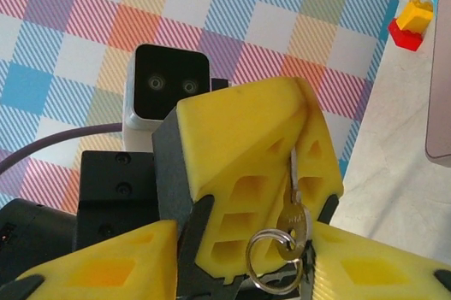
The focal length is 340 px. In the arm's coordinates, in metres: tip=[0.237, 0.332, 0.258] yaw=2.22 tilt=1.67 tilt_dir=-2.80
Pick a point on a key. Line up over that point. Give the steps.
Key: at (293, 220)
Going straight down, the gripper lands at: (237, 237)
Gap right in the picture ≈ 0.009 m
Gap up in the picture ≈ -0.001 m
Picture right, in the arm's axes = (cos(yaw), sin(yaw)) = (cos(2.22), sin(2.22)) = (-0.605, 0.797)
Picture up, in the arm's axes = (-sin(yaw), cos(yaw)) = (-0.797, -0.605)
Move = gap right * picture right + gap up * picture up = 0.009 * (-0.605, 0.797) + (-0.001) * (-0.797, -0.605) = (-0.005, 0.008) m
Target = tip + move = (0.237, 0.332) + (-0.005, 0.008) = (0.232, 0.340) m
Distance to move = sqrt((-0.005)^2 + 0.008^2) = 0.009 m
Lined up to begin with (within 0.02 m)? 0.009 < 0.02, so yes
